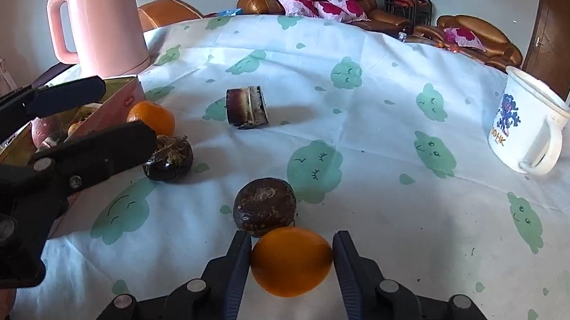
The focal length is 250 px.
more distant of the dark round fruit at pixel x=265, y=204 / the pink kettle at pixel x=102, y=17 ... the pink kettle
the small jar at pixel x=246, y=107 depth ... 22 cm
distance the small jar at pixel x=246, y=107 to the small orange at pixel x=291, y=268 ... 16 cm
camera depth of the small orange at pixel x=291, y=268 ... 10 cm
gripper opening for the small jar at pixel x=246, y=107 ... 4 cm
